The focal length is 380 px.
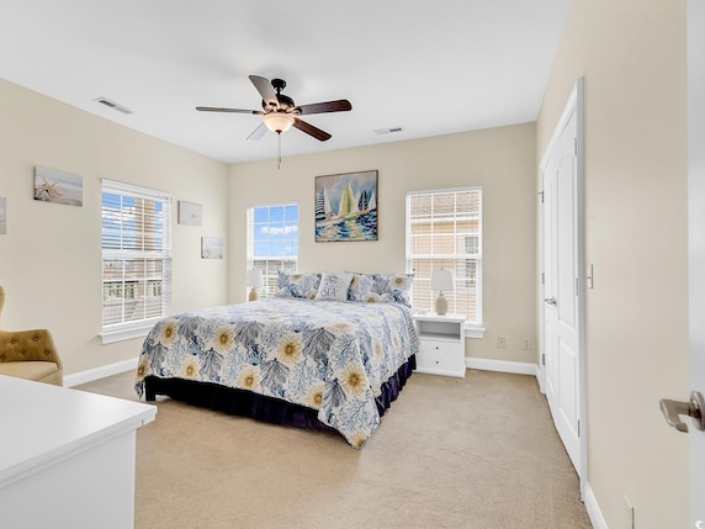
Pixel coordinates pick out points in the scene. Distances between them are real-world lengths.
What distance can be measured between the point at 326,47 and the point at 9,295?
10.7 feet

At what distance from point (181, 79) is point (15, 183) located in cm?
170

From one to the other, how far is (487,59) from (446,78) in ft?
1.18

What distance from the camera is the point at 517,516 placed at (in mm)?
1822

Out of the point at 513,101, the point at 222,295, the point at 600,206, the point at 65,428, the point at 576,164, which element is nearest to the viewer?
the point at 65,428

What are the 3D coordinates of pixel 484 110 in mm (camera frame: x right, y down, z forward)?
(1323, -1547, 3833)

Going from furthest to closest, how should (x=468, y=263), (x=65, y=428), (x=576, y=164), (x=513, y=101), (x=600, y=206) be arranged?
(x=468, y=263) > (x=513, y=101) > (x=576, y=164) > (x=600, y=206) > (x=65, y=428)

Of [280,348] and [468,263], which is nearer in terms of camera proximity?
[280,348]

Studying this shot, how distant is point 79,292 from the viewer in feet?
11.9

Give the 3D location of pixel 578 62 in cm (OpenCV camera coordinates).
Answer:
(125, -112, 214)

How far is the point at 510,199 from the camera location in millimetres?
4239

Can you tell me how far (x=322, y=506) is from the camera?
1854 millimetres

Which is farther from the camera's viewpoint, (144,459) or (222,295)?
(222,295)

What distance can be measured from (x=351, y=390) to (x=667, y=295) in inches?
71.6

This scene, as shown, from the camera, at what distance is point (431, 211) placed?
4598 millimetres

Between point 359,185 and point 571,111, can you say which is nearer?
point 571,111

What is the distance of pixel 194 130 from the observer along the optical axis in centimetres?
422

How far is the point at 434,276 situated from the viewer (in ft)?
13.9

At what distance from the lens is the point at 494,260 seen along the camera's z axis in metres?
4.33

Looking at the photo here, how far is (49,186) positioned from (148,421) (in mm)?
3591

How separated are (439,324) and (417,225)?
1231mm

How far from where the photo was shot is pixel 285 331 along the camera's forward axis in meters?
2.77

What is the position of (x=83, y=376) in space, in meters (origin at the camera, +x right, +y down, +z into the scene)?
(-2.68, 1.12, 3.63)
